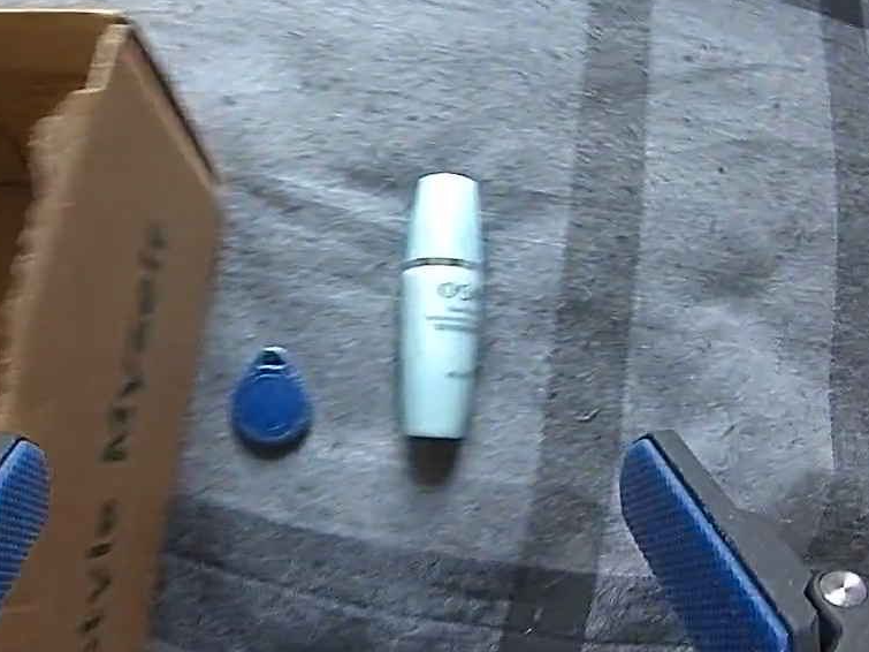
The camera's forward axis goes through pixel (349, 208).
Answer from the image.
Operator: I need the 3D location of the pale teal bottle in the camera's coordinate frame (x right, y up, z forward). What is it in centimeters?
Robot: 3.2, -2.6, 22.0
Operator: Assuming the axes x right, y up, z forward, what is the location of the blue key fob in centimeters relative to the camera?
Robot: -2.2, -6.0, 23.0
